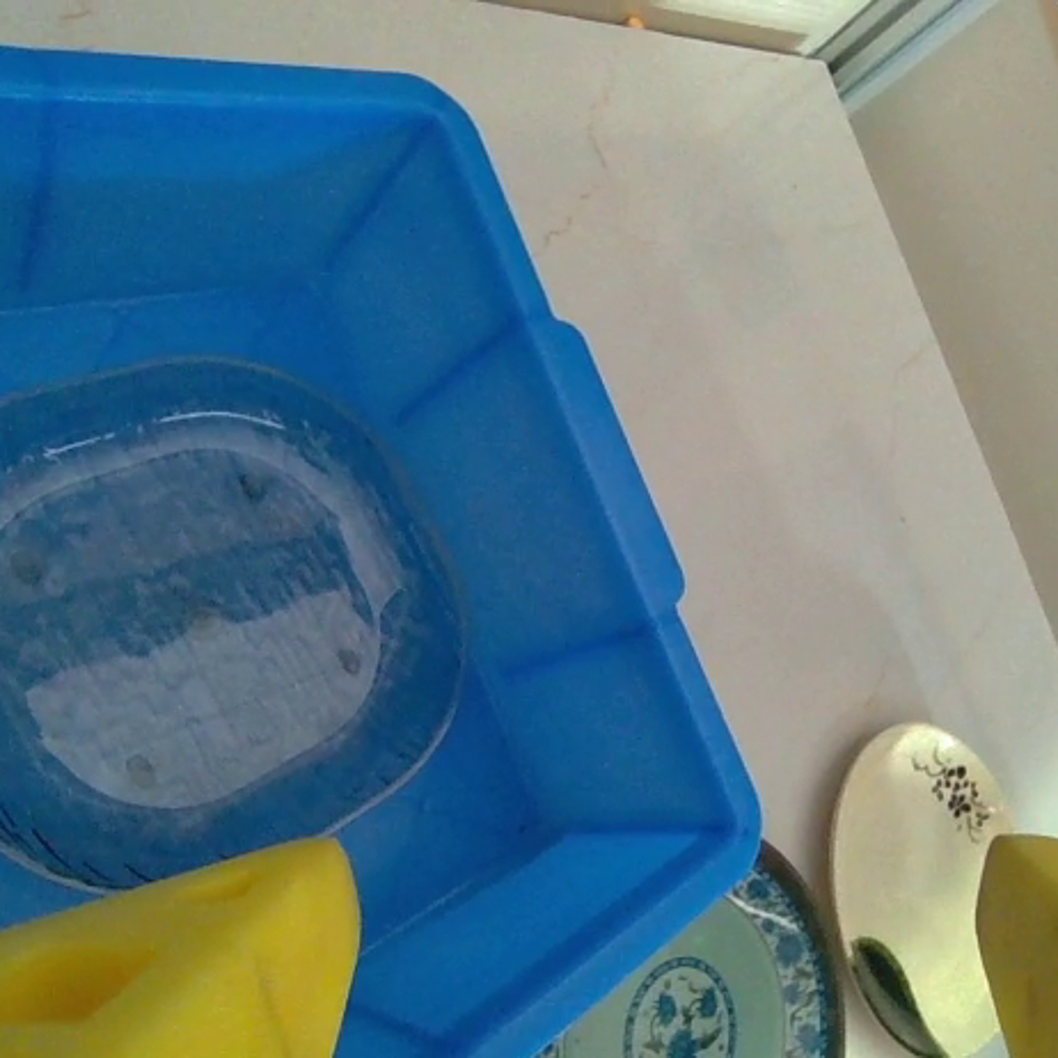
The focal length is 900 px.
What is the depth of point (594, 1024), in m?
0.312
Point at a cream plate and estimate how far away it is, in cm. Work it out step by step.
Location: (917, 818)
Endpoints: (908, 1048), (926, 725)
Apparent span = √((926 − 908)² + (1048 − 725)²) = 324 px
Real span ≈ 15.0 cm
Depth = focal length × real span ÷ apparent span = 900 × 15.0 ÷ 324 = 41.7 cm
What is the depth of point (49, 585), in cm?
23.3
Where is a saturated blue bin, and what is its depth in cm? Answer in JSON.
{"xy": [124, 211], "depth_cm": 23.3}
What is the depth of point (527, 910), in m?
0.259
